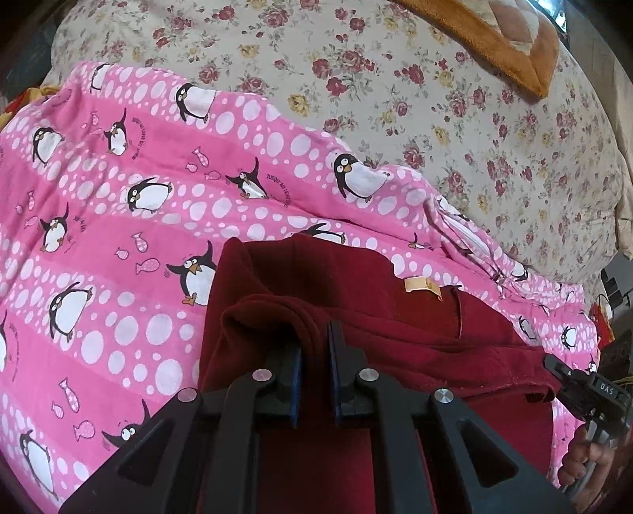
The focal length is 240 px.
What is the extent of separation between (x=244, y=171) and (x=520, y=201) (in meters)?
0.396

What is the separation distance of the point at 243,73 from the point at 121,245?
0.222 metres

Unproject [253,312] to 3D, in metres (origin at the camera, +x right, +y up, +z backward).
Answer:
(-0.029, -0.022, -0.108)

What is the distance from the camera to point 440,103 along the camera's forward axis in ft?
0.734

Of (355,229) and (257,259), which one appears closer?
(257,259)

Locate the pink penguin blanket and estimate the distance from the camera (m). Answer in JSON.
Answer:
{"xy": [118, 206], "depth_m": 0.186}

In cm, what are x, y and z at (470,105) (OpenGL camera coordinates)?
(20.8, 21.5, -22.6)

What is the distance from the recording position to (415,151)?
0.239 m

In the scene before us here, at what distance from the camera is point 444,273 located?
0.267m

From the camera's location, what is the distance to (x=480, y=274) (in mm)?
287

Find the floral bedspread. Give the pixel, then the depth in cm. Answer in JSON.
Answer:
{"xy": [435, 99], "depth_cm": 22.1}

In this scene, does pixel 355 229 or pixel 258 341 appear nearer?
pixel 258 341

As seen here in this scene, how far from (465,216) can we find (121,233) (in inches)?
14.72

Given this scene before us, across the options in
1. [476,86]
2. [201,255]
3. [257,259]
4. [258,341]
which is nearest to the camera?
[258,341]

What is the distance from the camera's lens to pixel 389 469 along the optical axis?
0.040 meters

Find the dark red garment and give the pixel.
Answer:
(356, 285)

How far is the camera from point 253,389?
0.070 metres

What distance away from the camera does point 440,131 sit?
23.6 cm

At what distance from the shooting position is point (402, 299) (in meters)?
0.226

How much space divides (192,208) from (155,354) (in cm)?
14.4
